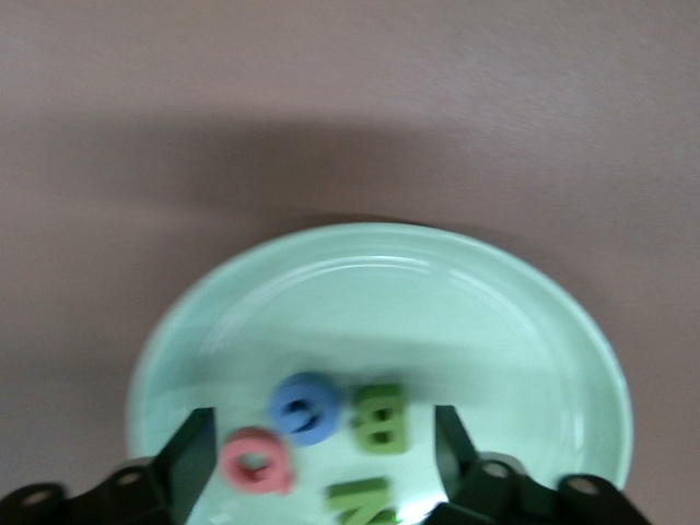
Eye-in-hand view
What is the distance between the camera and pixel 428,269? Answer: 16.4 cm
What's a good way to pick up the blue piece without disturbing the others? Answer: Grip it gently by its outer sides and lift it straight up, keeping the fingers clear of its close neighbours.
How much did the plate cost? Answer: I can't tell the plate's price from a photo.
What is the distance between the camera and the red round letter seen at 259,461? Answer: 19.9 cm
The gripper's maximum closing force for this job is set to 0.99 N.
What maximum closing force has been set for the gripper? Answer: The maximum closing force is set to 0.99 N.
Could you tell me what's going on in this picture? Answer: A dark two-fingered gripper is held over a mint-green plate with a few colourful letter-like shapes on it, all resting on a plain brownish surface.
